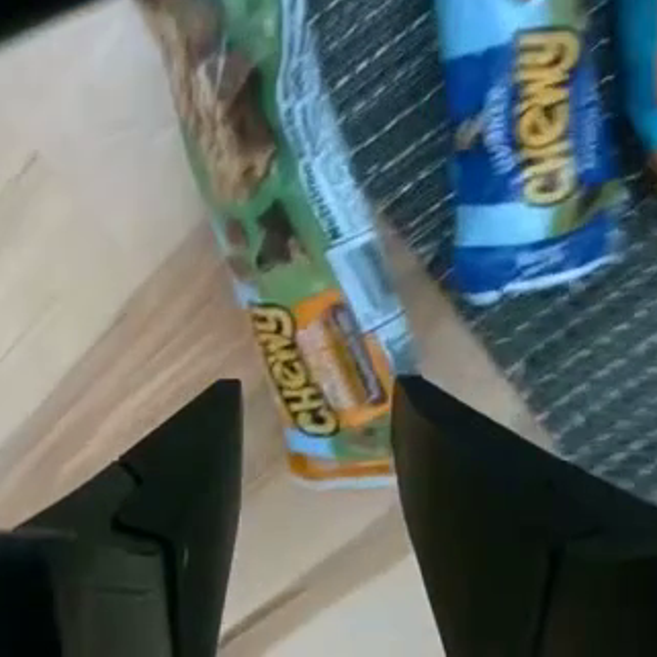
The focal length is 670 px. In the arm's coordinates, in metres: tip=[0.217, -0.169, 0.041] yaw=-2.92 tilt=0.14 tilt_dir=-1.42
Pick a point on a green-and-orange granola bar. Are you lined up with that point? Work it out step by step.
Green-and-orange granola bar: at (308, 299)
Spot straight below the gripper: (308, 346)
Gap right in the image ≈ 0.000 m
Gap up in the image ≈ 0.010 m
Image right, in the arm's axes = (cos(yaw), sin(yaw)) = (cos(-2.92), sin(-2.92)) = (-0.976, -0.220)
Image up, in the arm's axes = (-sin(yaw), cos(yaw)) = (0.220, -0.976)
Move = gap right × image right + gap up × image up = 0.000 × (-0.976, -0.220) + 0.010 × (0.220, -0.976) = (0.002, -0.010) m
Goal = tip + move = (0.217, -0.169) + (0.002, -0.010) = (0.219, -0.179) m
Length of the move = √(0.002² + (-0.010)²) = 0.010 m
Lined up (within 0.02 m)? 0.010 < 0.02, so yes
